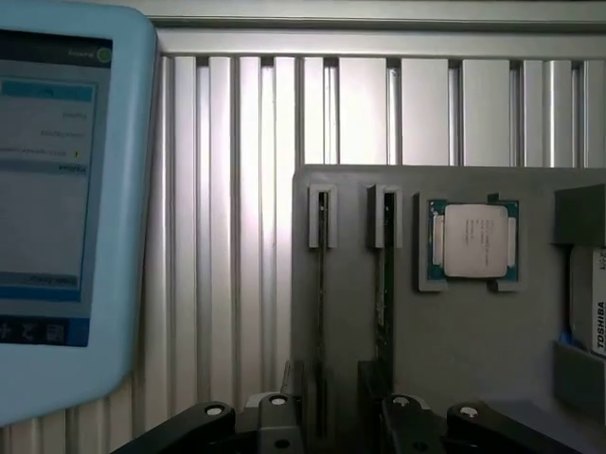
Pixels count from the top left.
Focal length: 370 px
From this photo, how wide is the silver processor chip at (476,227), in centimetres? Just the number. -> 3.8
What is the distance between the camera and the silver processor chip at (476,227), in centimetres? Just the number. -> 21.4
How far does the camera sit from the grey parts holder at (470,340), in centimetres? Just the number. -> 22.8
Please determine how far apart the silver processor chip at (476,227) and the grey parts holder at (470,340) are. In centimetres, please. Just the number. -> 7.1
